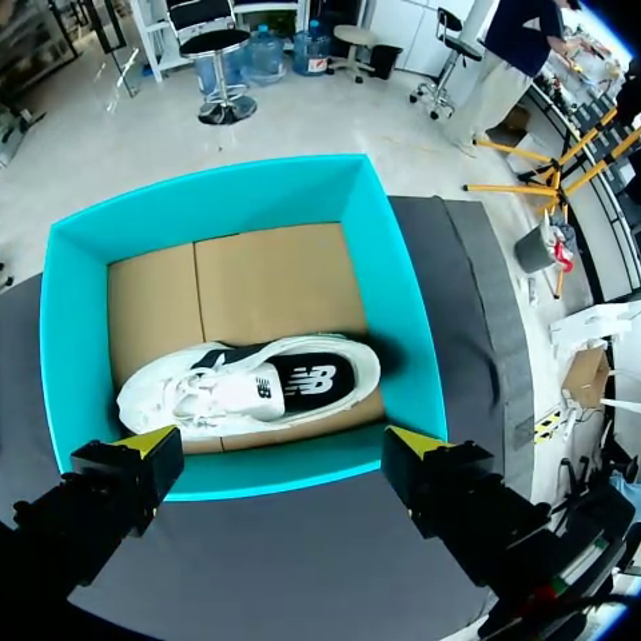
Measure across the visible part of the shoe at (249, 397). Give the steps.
Actual size ≈ 8.0 cm
Edge pixels: (244, 348), (253, 432)
Size in the image = √((253 − 244)² + (432 − 348)²) = 84 px
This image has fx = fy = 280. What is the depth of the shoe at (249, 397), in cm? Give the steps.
Depth = focal length × actual size ÷ size in the image = 280 × 8.0 ÷ 84 = 26.7 cm
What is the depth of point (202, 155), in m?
1.310
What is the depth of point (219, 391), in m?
0.256
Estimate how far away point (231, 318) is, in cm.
35.2
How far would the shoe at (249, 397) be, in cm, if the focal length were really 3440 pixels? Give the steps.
Depth = focal length × actual size ÷ size in the image = 3440 × 8.0 ÷ 84 = 327.6 cm
